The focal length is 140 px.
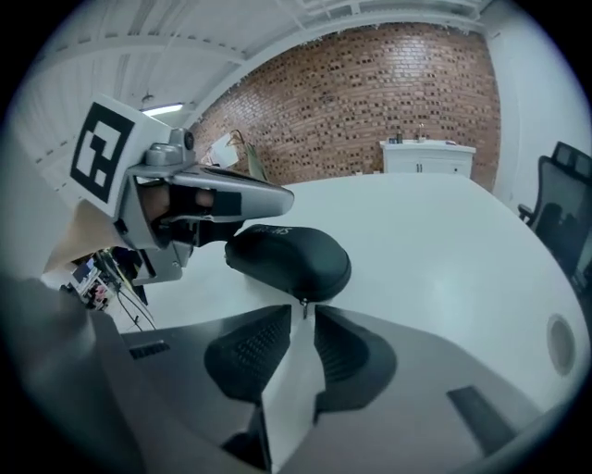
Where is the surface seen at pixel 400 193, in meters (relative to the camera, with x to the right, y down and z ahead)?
(0.228, -0.098, 0.265)

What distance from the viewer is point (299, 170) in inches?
80.88

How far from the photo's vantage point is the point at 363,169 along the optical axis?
1.667m

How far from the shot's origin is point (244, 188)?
0.311 feet

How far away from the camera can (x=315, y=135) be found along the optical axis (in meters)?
1.638

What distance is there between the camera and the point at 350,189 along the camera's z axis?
363mm

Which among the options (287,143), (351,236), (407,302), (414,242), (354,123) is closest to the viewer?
(407,302)

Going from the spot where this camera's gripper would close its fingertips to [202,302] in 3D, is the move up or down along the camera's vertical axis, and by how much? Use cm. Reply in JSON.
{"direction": "down", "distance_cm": 4.4}

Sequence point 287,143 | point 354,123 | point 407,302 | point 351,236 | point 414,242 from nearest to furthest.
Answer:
point 407,302, point 414,242, point 351,236, point 354,123, point 287,143

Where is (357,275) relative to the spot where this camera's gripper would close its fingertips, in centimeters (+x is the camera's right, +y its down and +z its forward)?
(7.2, -1.1, 3.9)

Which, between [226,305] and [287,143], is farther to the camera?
[287,143]

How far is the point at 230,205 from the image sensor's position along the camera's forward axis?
95mm

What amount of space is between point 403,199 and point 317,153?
1.896 metres

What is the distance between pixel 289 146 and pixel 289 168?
32.9 cm

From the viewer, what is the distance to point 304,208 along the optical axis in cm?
33.9

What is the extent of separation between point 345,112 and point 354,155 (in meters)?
0.551

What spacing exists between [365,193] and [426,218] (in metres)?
0.165

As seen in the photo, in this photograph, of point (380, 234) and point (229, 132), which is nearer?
point (380, 234)

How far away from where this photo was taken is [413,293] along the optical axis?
105 millimetres

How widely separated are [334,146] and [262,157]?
121.2 cm

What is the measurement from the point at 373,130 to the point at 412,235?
1886mm

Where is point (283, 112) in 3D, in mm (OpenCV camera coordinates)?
(-212, -1756, 1576)

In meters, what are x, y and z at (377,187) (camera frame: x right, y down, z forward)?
(0.205, -0.130, 0.324)

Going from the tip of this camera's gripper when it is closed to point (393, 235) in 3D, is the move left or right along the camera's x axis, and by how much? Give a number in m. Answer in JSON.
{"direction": "right", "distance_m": 0.141}

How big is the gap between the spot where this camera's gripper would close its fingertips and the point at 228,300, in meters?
0.111

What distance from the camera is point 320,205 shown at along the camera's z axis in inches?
12.88

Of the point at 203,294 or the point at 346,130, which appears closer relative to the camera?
the point at 203,294
